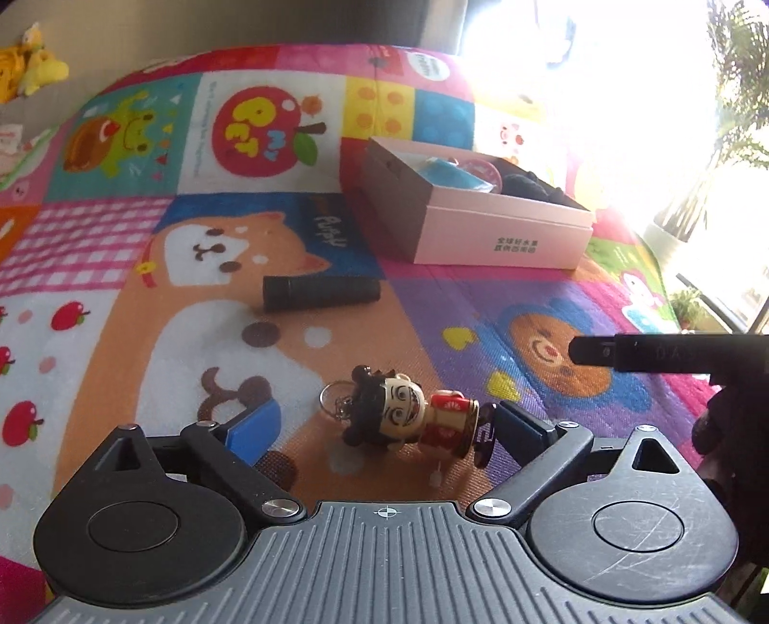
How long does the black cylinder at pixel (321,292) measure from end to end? Approximately 0.076 m.
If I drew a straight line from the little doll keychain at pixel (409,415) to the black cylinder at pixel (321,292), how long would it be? My estimate is 0.114 m.
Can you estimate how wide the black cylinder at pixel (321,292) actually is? Something like 0.023 m.
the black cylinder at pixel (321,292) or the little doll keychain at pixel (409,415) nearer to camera Going with the little doll keychain.
